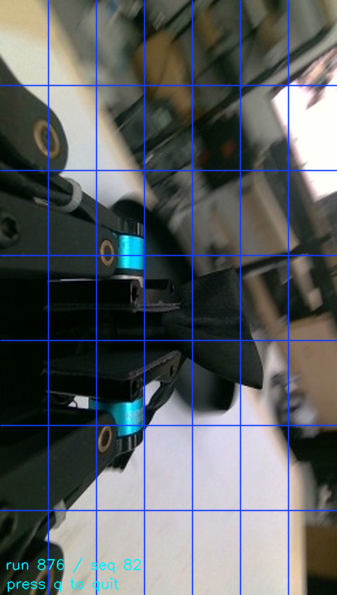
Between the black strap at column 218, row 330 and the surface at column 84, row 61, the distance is 216.9 centimeters.
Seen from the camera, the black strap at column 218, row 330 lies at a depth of 10.5 centimeters.
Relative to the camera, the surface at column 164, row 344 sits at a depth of 10.7 centimeters.
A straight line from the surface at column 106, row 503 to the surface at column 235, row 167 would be 260.4 centimeters long.
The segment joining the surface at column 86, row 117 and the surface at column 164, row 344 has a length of 38.3 centimeters.
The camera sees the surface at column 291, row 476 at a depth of 59.4 centimeters.
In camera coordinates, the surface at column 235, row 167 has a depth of 246.5 centimeters.
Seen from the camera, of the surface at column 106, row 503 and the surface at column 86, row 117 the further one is the surface at column 86, row 117.
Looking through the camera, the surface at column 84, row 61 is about 172.2 centimeters away.
